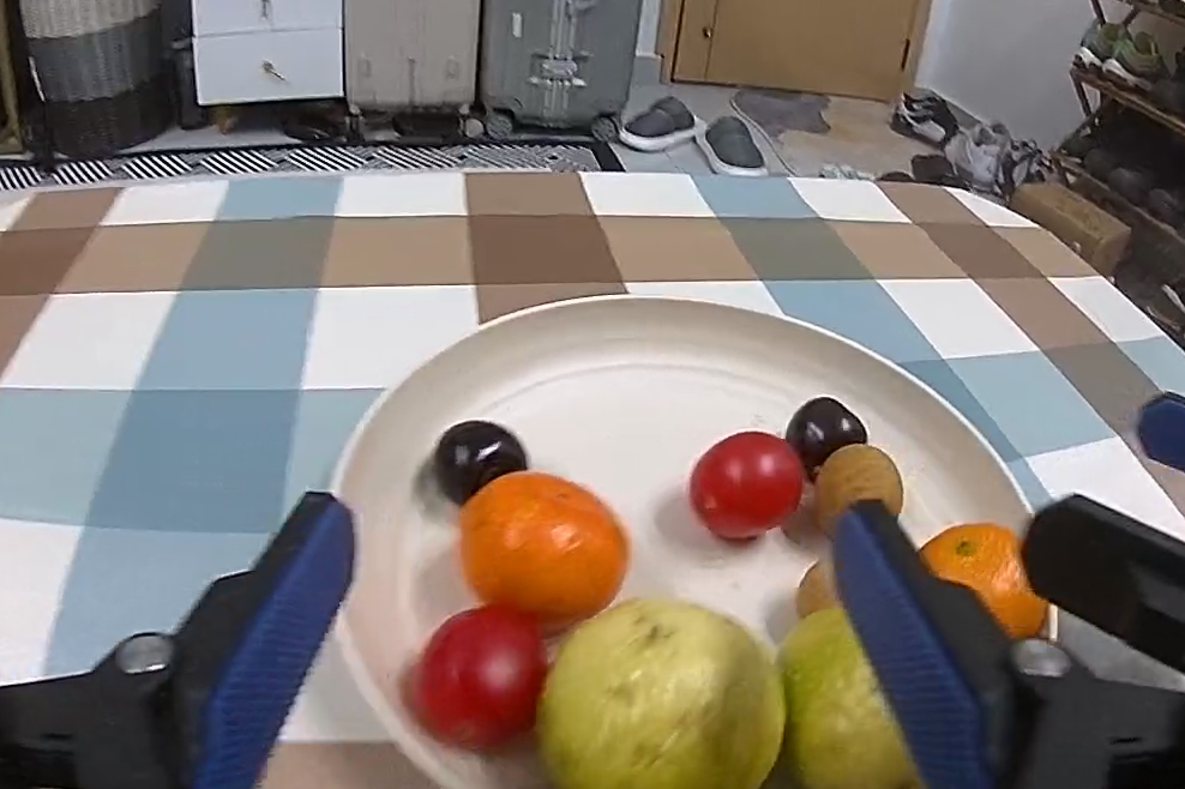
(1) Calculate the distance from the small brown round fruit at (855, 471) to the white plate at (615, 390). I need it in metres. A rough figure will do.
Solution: 0.09 m
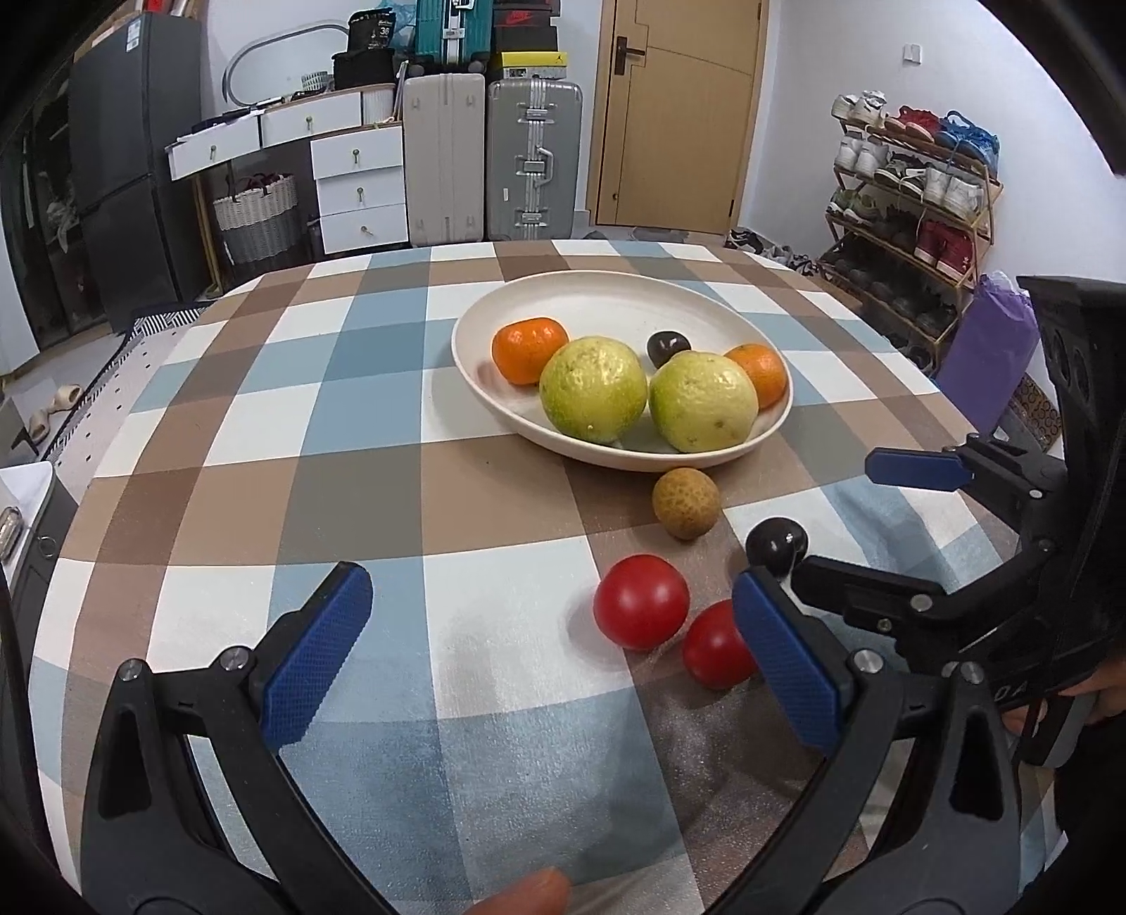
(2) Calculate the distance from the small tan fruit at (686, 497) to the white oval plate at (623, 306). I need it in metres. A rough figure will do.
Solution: 0.19 m
